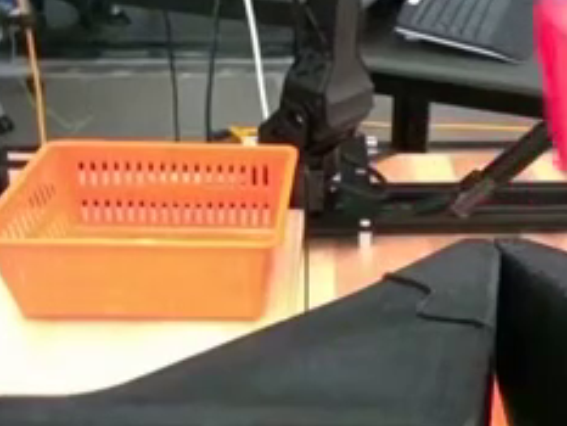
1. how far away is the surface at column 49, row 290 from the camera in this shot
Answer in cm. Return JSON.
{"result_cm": 43.6}
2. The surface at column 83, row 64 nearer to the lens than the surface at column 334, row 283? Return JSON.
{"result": false}
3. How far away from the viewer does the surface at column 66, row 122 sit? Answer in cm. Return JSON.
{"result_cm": 291.1}
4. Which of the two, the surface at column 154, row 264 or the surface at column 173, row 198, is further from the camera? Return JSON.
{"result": "surface at column 173, row 198"}
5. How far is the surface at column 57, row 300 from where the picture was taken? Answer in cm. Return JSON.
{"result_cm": 44.1}
